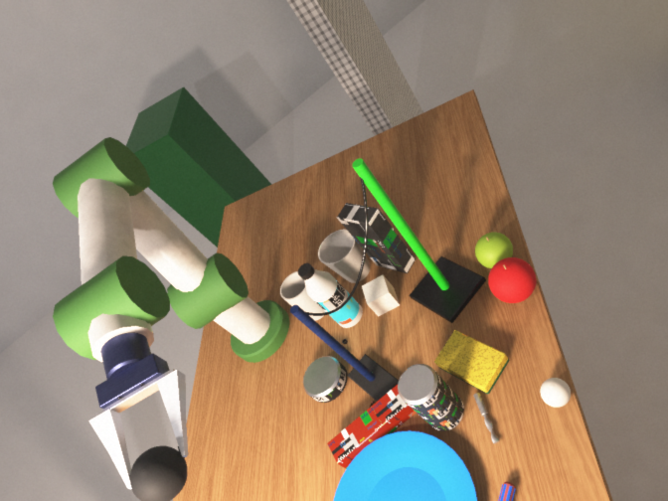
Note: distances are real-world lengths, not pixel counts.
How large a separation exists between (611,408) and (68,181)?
160.3 centimetres

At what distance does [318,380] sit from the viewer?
3.367 ft

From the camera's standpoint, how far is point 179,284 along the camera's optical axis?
3.457 feet

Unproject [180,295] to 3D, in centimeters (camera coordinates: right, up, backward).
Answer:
(-29.9, -8.8, -106.4)

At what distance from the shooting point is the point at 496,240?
96.4cm

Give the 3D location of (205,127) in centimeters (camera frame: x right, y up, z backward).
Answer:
(-60.7, 58.1, -257.0)

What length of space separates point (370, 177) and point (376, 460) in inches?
18.40

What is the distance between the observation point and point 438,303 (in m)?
1.007

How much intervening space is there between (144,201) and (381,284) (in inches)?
18.57

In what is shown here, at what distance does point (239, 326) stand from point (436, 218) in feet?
1.577

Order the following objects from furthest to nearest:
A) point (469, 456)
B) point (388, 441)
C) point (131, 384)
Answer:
1. point (388, 441)
2. point (469, 456)
3. point (131, 384)

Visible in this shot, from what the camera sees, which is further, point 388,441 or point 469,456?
point 388,441

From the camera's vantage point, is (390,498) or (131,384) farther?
(390,498)

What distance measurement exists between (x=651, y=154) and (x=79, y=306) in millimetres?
2125

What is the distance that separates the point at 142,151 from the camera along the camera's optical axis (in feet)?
7.707

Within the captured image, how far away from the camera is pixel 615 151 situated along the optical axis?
7.138 ft

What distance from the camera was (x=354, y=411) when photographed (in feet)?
3.236

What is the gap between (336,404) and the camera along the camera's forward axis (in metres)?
1.016

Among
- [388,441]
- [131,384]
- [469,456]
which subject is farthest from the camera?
[388,441]

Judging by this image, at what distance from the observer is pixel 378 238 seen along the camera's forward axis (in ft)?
3.384

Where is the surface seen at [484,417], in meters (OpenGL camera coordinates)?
(0.238, -0.263, -0.840)

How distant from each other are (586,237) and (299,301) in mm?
1381
